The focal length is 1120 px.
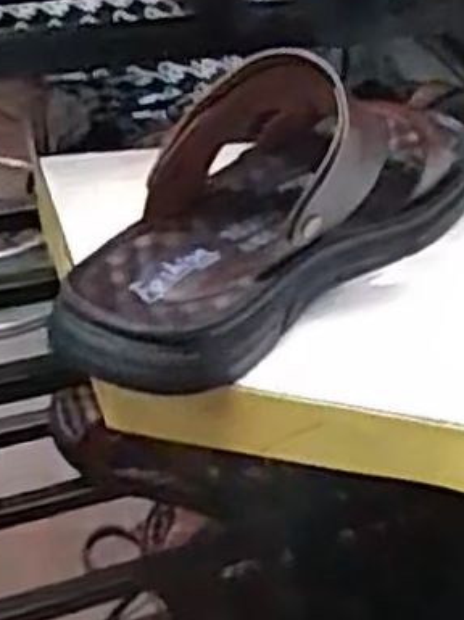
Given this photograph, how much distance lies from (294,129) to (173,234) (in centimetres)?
11.7

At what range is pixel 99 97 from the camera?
1.413m

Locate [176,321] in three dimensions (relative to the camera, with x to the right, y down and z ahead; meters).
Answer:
(-0.023, 0.005, 0.477)

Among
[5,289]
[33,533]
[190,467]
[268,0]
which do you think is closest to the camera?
[268,0]

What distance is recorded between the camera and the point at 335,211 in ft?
1.706

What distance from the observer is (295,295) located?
1.713ft

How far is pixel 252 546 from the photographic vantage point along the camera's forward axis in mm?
984

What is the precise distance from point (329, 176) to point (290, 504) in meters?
0.507

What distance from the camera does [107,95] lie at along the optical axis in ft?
4.630

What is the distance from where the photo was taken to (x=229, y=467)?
3.060 feet

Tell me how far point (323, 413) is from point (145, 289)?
96 mm

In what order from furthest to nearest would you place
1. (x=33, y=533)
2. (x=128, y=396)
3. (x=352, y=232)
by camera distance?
(x=33, y=533) → (x=352, y=232) → (x=128, y=396)

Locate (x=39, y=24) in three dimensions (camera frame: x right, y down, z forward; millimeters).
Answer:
(-112, -168, 674)

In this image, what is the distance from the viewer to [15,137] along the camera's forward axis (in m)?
1.610

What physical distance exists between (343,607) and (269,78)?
763 millimetres

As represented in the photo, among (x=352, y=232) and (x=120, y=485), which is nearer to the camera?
(x=352, y=232)

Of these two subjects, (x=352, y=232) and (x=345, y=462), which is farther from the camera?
(x=352, y=232)

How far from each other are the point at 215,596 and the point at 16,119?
2.391 feet

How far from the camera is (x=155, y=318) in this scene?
474 millimetres

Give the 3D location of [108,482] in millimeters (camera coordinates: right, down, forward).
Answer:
(-101, 143, 947)

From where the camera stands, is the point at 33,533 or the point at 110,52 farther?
the point at 33,533

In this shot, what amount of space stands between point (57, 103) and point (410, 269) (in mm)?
946

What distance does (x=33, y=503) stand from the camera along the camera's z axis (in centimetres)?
96.0
